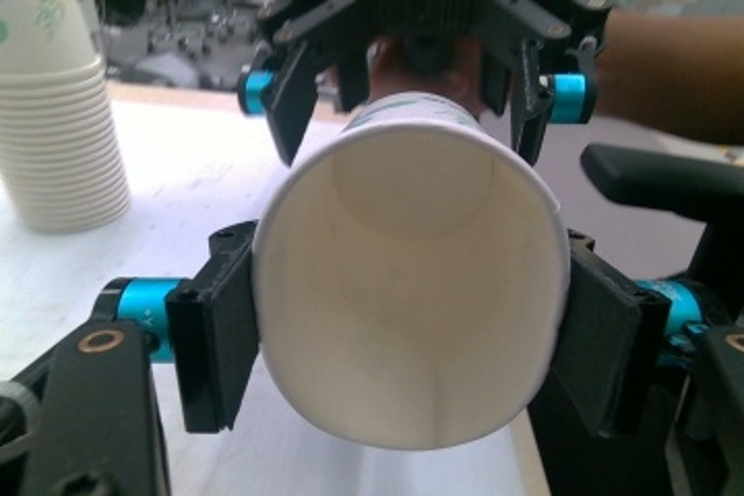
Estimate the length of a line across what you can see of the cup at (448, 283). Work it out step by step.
Real size ≈ 6.2 cm
Opposite edges: (255, 283), (569, 283)
Apparent size = 569 - 255 = 314 px
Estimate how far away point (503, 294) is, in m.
0.103
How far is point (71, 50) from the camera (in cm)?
25.3
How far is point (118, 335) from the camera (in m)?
0.068
